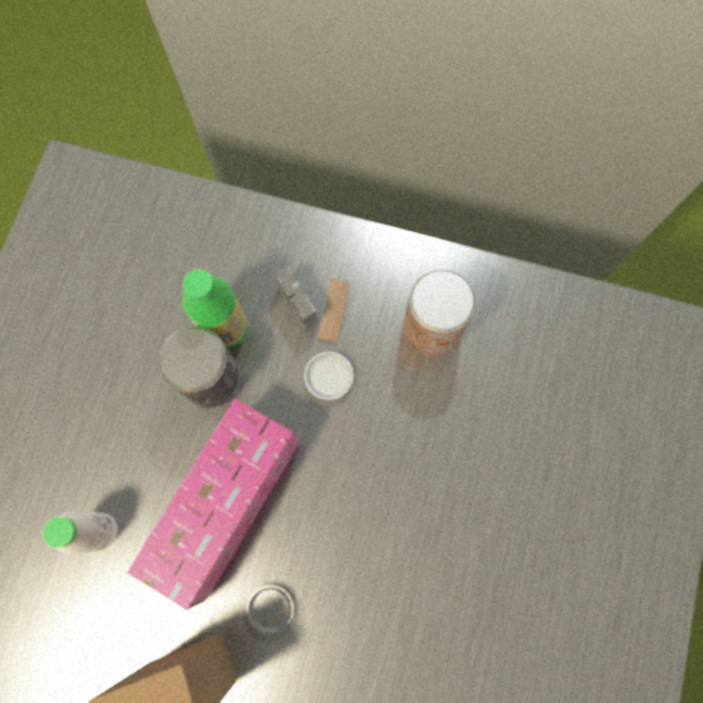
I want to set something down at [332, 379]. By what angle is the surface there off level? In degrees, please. 0°
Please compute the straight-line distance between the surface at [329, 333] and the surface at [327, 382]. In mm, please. 62 mm
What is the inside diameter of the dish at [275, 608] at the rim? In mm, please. 50 mm
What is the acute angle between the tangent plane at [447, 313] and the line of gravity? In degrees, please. 90°
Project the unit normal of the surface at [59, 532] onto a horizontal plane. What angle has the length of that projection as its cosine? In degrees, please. 90°
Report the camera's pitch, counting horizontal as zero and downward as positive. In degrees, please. 76°
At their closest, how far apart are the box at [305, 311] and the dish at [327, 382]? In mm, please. 37 mm
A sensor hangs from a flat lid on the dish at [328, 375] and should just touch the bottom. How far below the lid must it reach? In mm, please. 10 mm
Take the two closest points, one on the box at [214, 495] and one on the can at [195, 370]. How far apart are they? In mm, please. 24 mm
